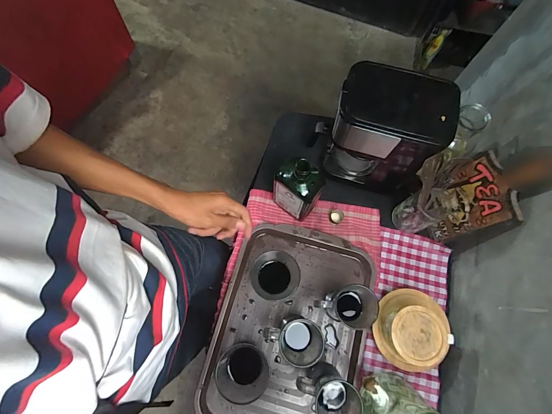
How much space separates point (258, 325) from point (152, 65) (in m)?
1.585

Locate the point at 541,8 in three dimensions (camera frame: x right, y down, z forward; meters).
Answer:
(0.572, -0.428, 0.637)

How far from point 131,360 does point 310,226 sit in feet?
1.449

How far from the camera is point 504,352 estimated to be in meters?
0.493

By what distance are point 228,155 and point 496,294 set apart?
1.283 metres

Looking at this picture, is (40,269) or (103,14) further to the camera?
(103,14)

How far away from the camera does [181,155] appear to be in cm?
156.7

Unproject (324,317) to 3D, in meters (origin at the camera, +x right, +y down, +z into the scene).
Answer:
(0.106, 0.241, 0.645)

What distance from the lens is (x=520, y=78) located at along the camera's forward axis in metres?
0.638

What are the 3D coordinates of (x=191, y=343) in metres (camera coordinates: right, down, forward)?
(-0.213, 0.343, 0.745)

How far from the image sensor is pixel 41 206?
248 mm

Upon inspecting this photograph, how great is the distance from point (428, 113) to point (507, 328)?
386mm

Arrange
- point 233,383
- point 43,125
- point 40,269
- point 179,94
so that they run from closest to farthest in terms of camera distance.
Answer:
point 40,269, point 43,125, point 233,383, point 179,94

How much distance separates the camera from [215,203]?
1.482ft

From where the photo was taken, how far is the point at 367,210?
72.2cm

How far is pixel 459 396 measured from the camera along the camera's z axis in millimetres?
568

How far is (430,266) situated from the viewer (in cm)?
68.7

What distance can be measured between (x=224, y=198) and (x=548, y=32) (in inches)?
28.83

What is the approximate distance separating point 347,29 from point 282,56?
18.18 inches

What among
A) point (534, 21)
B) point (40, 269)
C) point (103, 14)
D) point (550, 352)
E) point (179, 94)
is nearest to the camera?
point (40, 269)

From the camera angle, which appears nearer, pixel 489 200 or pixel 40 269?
pixel 40 269

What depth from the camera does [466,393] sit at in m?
0.558

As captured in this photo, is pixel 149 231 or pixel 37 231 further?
pixel 149 231
